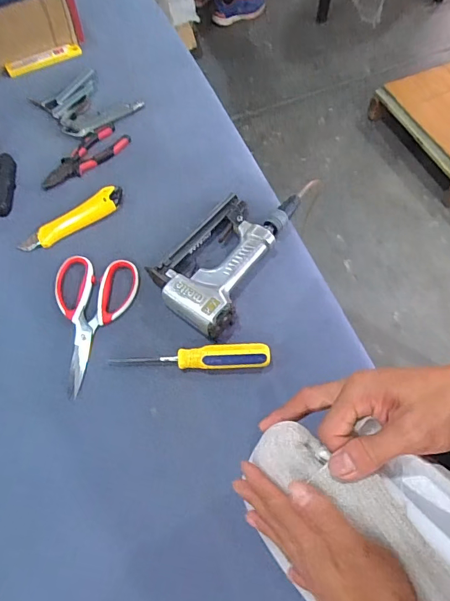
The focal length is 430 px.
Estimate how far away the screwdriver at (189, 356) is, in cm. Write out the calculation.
Opposite edges: (107, 362), (271, 354)
True size across the view ≈ 20.3 cm
Size in the image = √((271 - 107)² + (362 - 354)²) = 164 px
Distance from the camera = focal length × true size / size in the image = 430 × 20.3 / 164 = 53.2 cm
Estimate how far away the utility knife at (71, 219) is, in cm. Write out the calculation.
Opposite edges: (22, 251), (122, 189)
True size across the view ≈ 16.9 cm
Size in the image = √((122 - 22)² + (251 - 189)²) = 118 px
Distance from the camera = focal length × true size / size in the image = 430 × 16.9 / 118 = 61.6 cm
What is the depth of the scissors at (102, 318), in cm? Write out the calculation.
Opposite edges: (138, 272), (69, 388)
True size across the view ≈ 17.4 cm
Size in the image = √((138 - 69)² + (388 - 272)²) = 135 px
Distance from the camera = focal length × true size / size in the image = 430 × 17.4 / 135 = 55.4 cm
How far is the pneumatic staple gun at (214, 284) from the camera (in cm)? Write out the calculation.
Opposite edges: (263, 225), (176, 314)
True size across the view ≈ 17.0 cm
Size in the image = √((263 - 176)² + (314 - 225)²) = 124 px
Distance from the camera = focal length × true size / size in the image = 430 × 17.0 / 124 = 59.0 cm
